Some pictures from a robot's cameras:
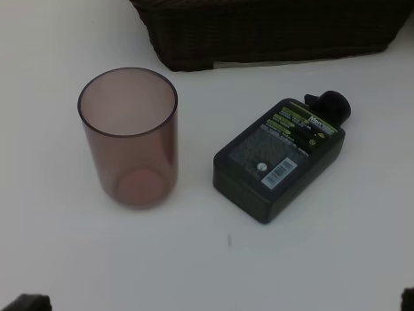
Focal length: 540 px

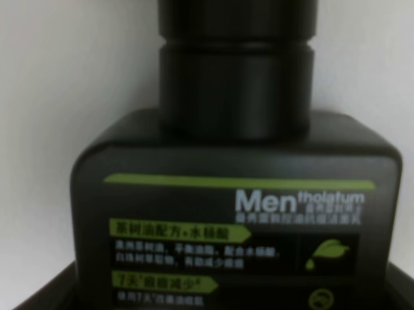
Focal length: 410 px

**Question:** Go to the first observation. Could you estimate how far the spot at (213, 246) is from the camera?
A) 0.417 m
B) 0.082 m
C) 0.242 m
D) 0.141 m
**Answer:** A)

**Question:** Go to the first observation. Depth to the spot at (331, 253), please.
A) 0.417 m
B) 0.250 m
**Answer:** A)

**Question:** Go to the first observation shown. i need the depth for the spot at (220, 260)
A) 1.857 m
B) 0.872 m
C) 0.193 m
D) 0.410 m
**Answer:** D)

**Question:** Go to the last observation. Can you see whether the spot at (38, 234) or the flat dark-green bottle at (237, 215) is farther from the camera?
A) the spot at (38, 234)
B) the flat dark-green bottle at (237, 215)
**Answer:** A)

